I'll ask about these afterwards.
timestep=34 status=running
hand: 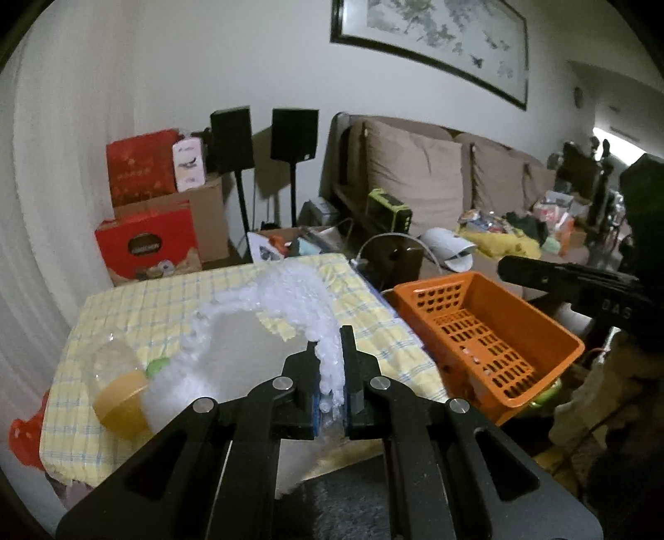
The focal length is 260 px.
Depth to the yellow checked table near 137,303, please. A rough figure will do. 38 cm
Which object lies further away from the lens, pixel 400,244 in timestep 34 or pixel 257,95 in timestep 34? pixel 257,95 in timestep 34
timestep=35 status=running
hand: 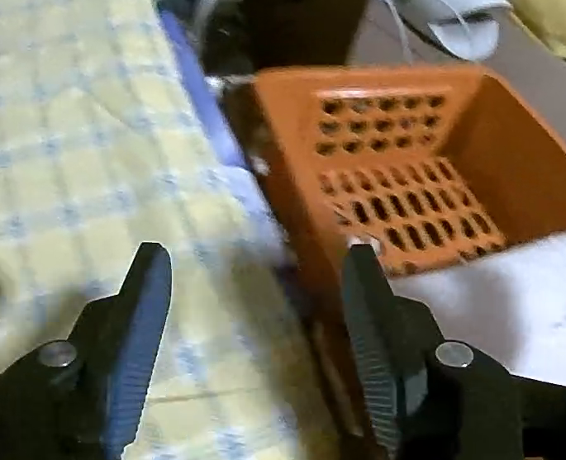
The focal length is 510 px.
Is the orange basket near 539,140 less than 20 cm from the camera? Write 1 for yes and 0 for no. 0
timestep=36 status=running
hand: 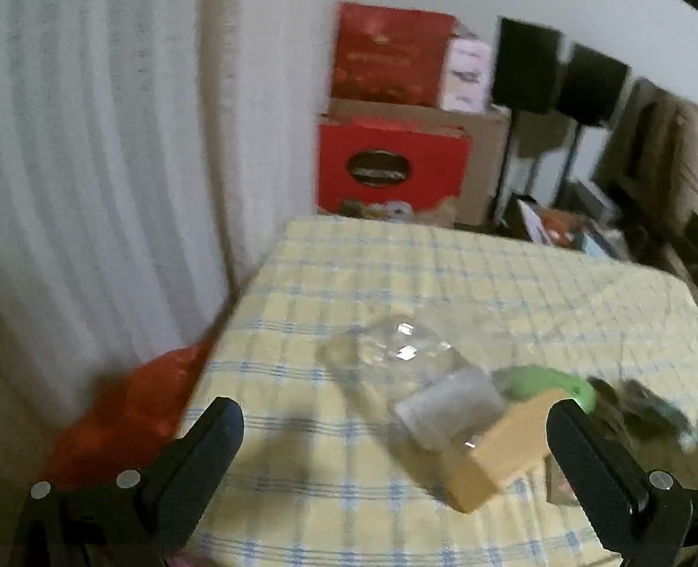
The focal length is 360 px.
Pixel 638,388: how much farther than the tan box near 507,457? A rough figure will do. 9 cm
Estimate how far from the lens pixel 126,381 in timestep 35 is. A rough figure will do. 8 cm
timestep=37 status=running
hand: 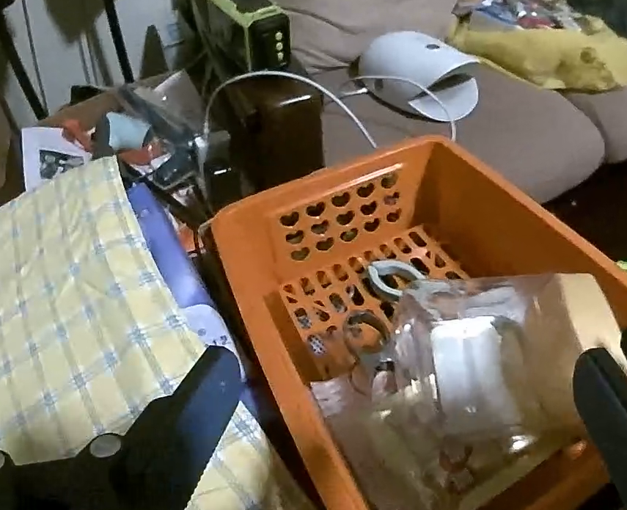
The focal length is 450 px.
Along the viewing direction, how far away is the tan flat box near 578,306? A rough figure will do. 22 cm
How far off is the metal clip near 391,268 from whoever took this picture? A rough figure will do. 39 cm
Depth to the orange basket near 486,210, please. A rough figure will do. 37 cm
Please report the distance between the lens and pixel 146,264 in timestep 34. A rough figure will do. 63 cm
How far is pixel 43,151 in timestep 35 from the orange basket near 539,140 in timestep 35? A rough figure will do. 37 cm
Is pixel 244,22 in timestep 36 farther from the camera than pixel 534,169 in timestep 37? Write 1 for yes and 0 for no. 0
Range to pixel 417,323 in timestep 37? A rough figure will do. 28 cm
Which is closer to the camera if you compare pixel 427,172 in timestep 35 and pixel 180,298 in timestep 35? pixel 180,298 in timestep 35
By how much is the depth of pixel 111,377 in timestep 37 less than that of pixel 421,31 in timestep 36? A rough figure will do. 30 cm
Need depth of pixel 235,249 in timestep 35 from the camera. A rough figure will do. 27 cm
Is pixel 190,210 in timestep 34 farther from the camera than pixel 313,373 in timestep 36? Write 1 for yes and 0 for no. 1
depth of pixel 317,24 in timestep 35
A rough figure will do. 48 cm
